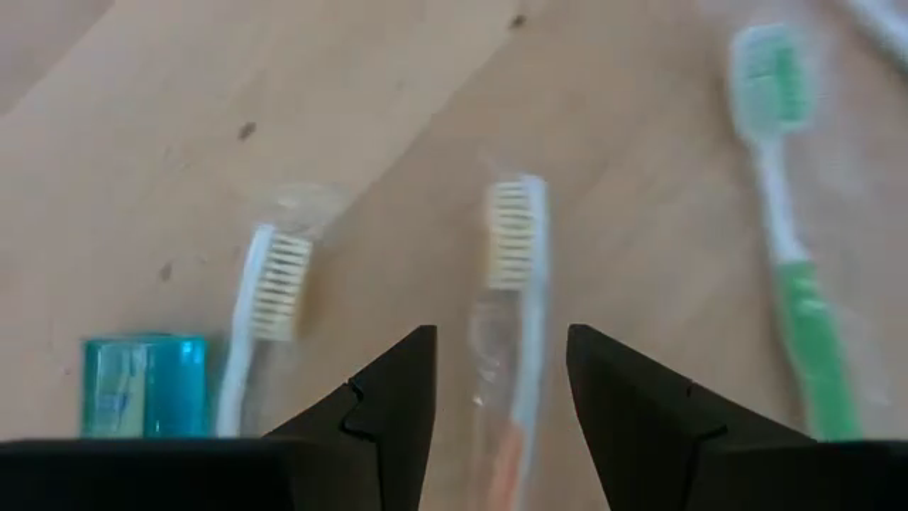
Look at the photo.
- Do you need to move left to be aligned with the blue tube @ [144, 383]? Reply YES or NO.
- YES
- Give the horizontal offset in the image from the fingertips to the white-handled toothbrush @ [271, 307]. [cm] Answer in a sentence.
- The horizontal offset in the image from the tool tip to the white-handled toothbrush @ [271, 307] is 6.1 centimeters to the left.
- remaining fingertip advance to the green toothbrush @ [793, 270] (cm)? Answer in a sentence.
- The approach depth from the fingertips to the green toothbrush @ [793, 270] is about 2.1 centimeters.
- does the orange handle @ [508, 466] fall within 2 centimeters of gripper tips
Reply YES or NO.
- NO
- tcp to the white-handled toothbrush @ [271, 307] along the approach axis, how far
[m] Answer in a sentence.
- Only counting the approach direction, the white-handled toothbrush @ [271, 307] is forward of the fingertip plane by 0.016 meters.
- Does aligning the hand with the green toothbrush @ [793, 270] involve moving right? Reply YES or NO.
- YES
